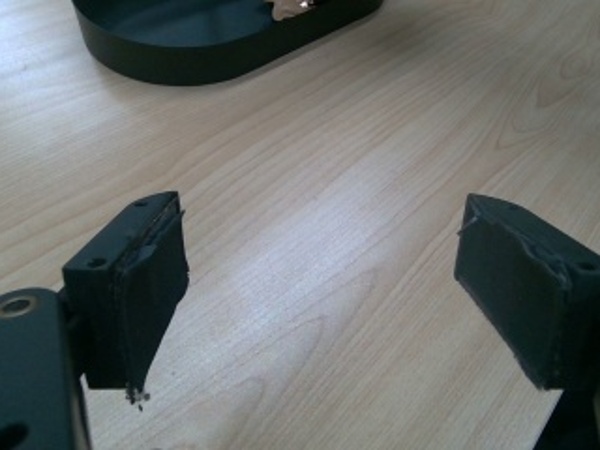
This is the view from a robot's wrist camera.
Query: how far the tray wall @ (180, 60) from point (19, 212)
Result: 13.4 cm
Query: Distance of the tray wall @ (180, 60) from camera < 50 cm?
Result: yes
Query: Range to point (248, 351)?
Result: 18.1 cm
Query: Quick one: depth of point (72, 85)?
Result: 26.6 cm
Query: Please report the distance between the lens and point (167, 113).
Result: 26.2 cm
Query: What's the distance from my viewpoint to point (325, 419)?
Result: 16.8 cm
